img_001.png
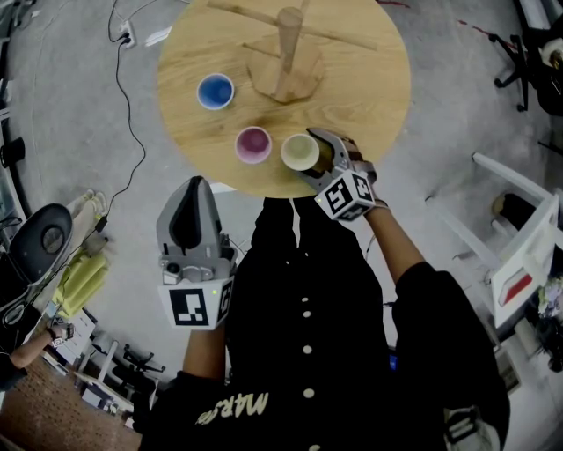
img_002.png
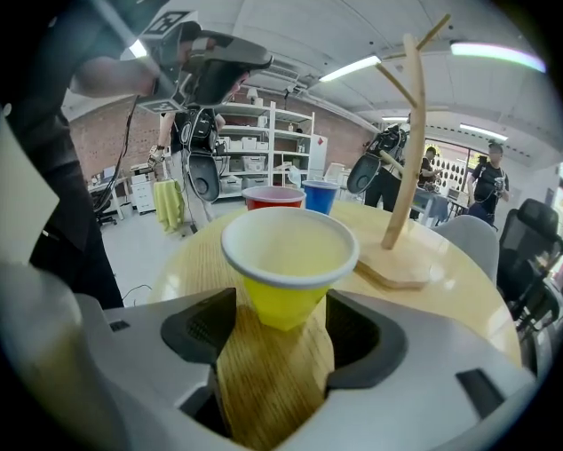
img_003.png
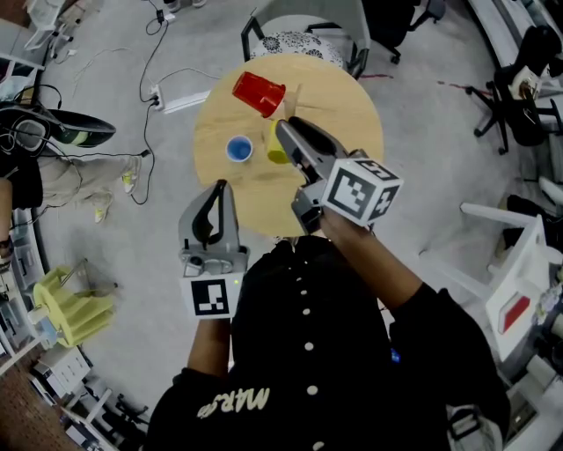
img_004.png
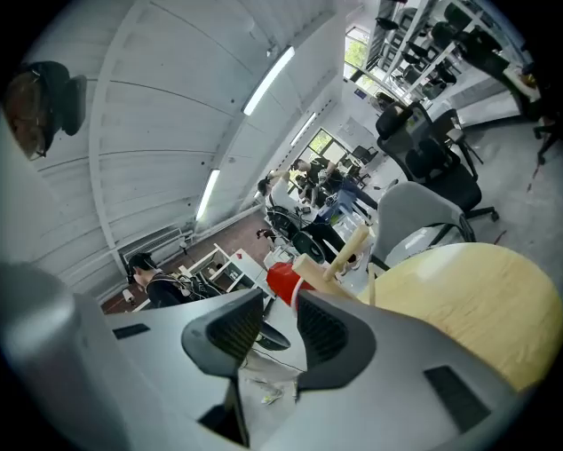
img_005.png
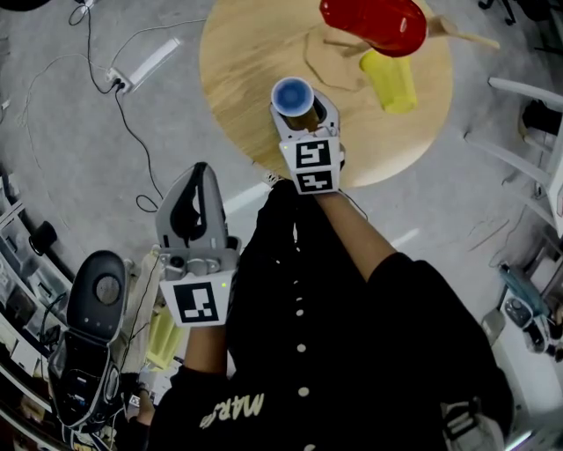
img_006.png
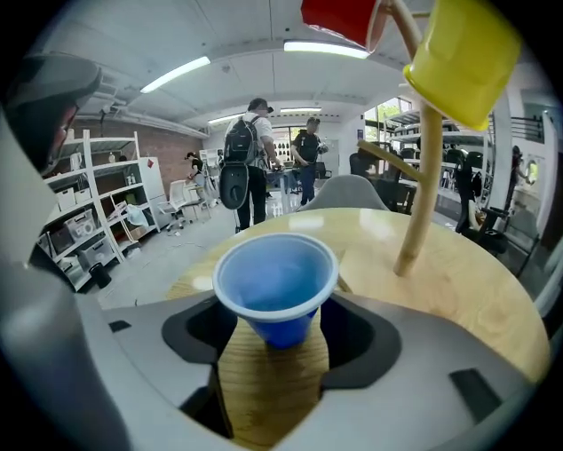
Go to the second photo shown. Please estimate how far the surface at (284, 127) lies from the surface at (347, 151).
279 cm
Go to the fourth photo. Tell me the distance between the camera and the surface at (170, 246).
266 cm
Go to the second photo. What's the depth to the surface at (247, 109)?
222 cm
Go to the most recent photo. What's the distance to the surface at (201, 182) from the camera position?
339 cm
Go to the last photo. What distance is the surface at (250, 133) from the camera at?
114 cm
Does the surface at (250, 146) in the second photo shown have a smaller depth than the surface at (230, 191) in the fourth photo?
yes
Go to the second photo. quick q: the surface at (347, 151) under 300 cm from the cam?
no
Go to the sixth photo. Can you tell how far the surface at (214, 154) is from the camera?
505 cm
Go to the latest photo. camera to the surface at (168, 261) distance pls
146 cm
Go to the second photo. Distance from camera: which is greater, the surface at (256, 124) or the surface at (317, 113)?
the surface at (317, 113)
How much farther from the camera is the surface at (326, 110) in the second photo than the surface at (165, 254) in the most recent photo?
184 cm
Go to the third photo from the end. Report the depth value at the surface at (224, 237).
457 cm
